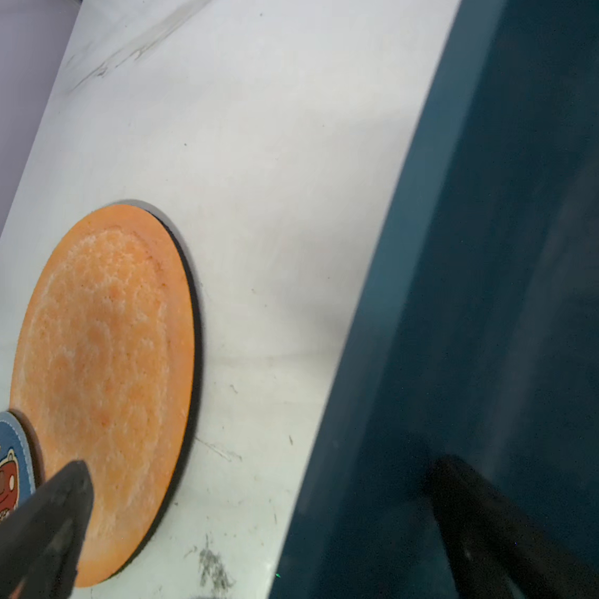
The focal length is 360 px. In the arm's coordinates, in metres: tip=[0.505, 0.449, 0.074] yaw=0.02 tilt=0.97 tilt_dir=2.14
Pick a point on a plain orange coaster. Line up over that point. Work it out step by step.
Plain orange coaster: pixel (103, 377)
Where the gripper would land: (338, 459)
Gap right in the picture ≈ -0.149 m
Gap up in the picture ≈ 0.032 m
Picture right, in the arm's axes = (cos(yaw), sin(yaw)) = (cos(0.02), sin(0.02)) = (1.000, 0.020)
Picture up, in the arm's axes = (-sin(yaw), cos(yaw)) = (-0.020, 1.000)
Move = gap right × picture right + gap up × picture up = -0.149 × (1.000, 0.020) + 0.032 × (-0.020, 1.000) = (-0.150, 0.029) m
Goal = tip + move = (0.505, 0.449) + (-0.150, 0.029) = (0.355, 0.478) m
Length of the move = √((-0.150)² + 0.029²) = 0.153 m
Lined up already (within 0.02 m)? 0.153 ≥ 0.02, so no
